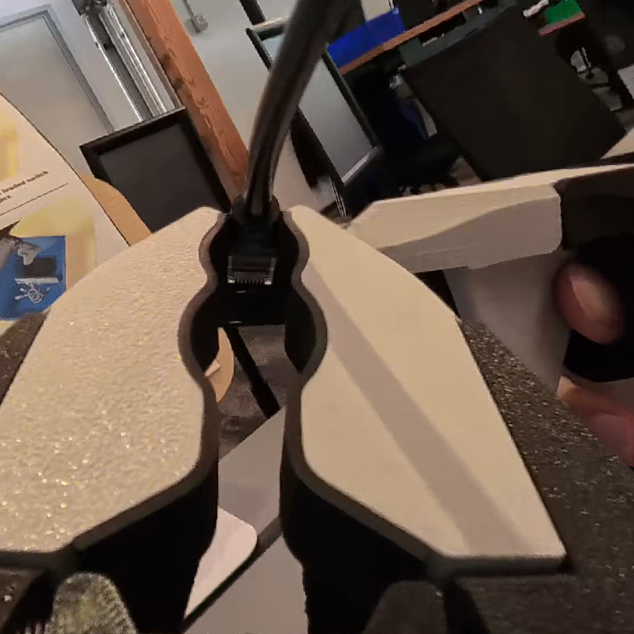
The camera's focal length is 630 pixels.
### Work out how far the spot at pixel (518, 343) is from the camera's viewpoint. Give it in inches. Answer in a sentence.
Its depth is about 6.1in.

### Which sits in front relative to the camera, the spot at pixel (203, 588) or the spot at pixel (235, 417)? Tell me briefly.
The spot at pixel (203, 588), it seems.

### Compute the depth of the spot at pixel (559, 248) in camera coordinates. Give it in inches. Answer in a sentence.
That's 5.8in.

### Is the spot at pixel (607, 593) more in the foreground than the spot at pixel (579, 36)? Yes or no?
yes

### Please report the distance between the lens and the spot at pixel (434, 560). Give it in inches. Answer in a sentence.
The spot at pixel (434, 560) sits about 2.7in away.

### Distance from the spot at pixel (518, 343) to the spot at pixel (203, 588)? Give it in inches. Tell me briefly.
Estimated: 16.7in.

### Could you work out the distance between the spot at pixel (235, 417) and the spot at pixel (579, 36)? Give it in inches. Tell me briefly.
128.5in

